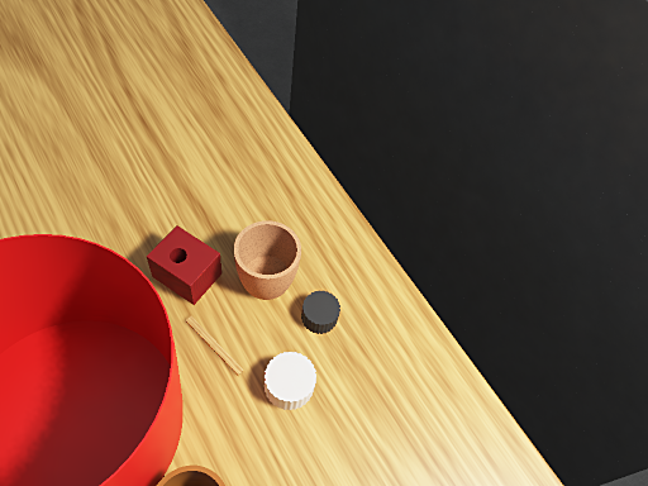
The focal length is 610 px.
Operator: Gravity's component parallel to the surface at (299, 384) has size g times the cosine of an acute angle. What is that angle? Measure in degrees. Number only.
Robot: 90
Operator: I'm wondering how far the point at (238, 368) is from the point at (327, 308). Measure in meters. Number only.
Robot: 0.122
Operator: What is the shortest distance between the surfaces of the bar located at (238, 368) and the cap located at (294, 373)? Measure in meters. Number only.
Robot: 0.026
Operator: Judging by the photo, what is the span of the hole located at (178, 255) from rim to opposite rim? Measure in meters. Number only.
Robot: 0.020
